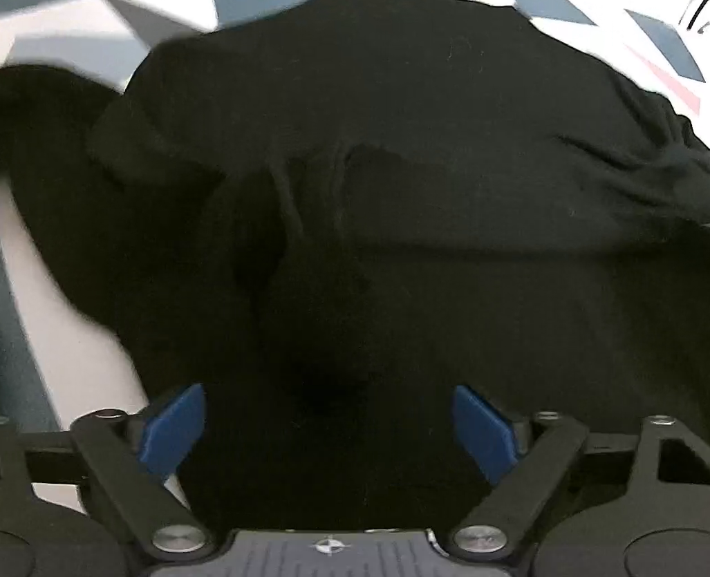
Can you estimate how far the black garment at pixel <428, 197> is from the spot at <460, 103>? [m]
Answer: Roughly 0.08 m.
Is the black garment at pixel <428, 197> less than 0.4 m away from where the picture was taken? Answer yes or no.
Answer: yes
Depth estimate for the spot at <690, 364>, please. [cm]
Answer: It's roughly 25 cm from the lens.
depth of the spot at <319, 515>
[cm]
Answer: Looks like 17 cm.
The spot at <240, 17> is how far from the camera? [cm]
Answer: Somewhere near 30 cm.
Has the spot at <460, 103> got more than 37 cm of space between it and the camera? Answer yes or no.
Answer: no
